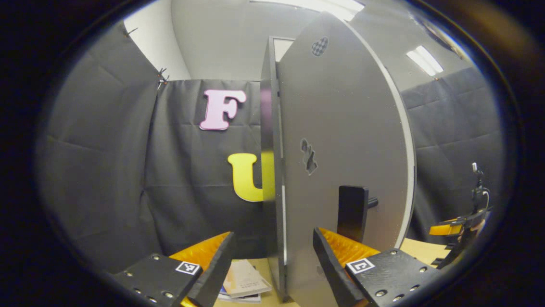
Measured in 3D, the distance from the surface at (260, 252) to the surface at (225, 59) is 2.920 meters.
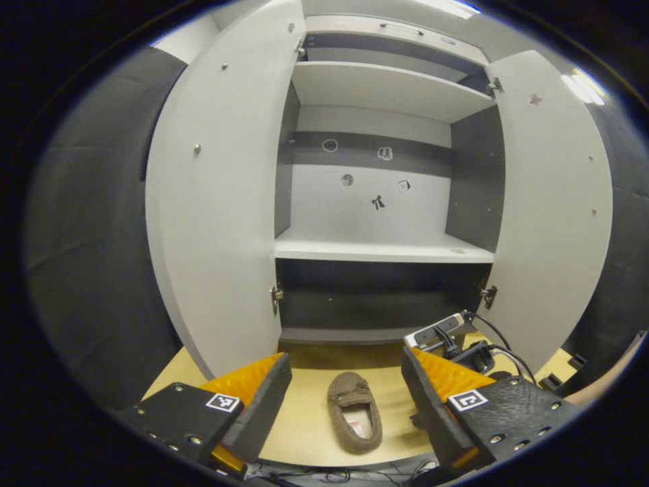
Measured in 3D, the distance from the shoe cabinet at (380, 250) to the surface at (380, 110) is 0.495 meters.
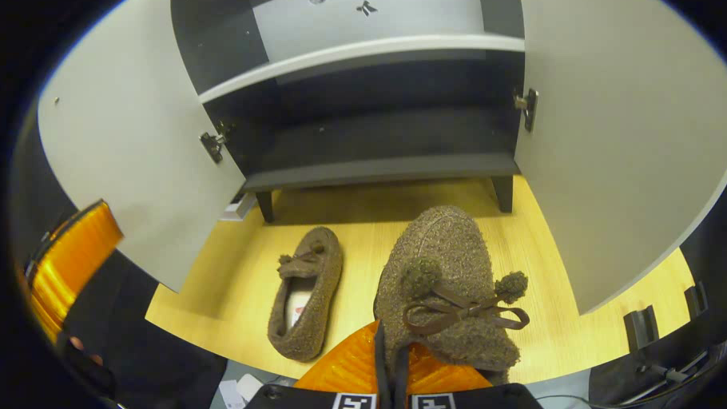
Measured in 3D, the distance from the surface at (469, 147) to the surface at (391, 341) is 0.347 meters.
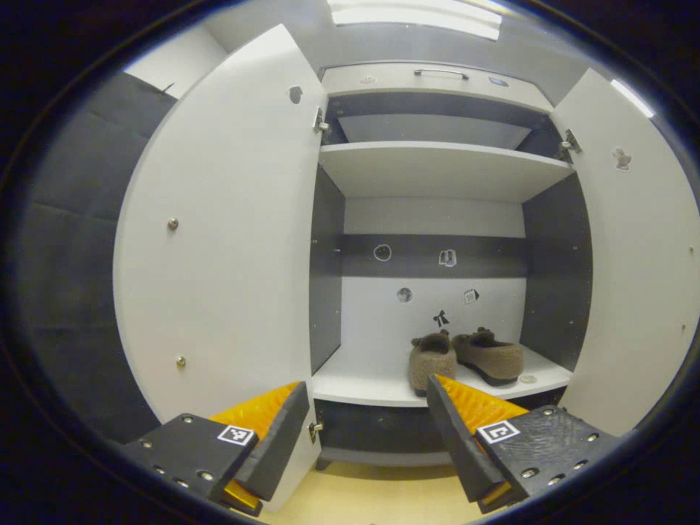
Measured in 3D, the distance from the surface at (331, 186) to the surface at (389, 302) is 0.340 meters.
